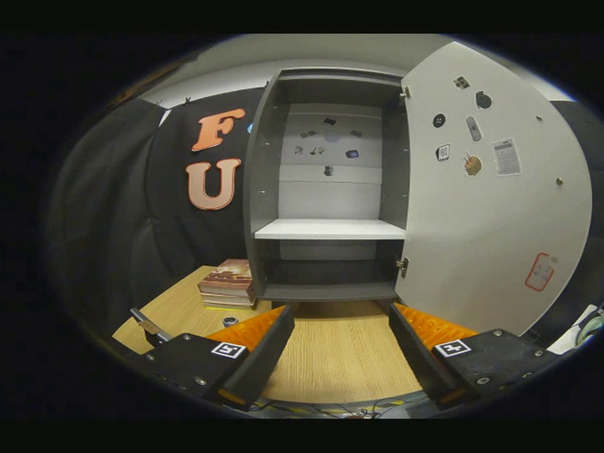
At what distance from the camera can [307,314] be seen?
23.09 inches

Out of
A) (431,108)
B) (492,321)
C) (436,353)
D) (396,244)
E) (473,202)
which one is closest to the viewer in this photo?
(436,353)

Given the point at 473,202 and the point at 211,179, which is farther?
the point at 211,179

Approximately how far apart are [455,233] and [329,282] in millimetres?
472

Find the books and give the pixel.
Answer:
(228, 283)

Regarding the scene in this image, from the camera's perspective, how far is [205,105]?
0.84 meters

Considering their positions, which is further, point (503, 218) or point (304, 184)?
point (304, 184)

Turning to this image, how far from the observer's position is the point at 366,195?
0.72 meters

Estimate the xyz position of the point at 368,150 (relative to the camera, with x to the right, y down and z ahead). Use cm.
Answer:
(24.3, -33.7, 68.7)

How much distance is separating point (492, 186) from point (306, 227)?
1.511 feet

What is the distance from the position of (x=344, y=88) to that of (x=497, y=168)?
601 millimetres

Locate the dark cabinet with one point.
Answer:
(329,229)

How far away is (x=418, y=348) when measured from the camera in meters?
0.07

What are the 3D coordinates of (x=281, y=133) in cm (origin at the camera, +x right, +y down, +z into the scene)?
(-8.5, -36.8, 63.0)

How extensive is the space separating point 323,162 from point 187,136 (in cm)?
79.3

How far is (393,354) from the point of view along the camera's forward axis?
14.31 inches

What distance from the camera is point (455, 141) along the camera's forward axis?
8.68 inches

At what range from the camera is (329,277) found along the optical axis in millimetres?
679

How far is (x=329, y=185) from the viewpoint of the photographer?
71.9 cm
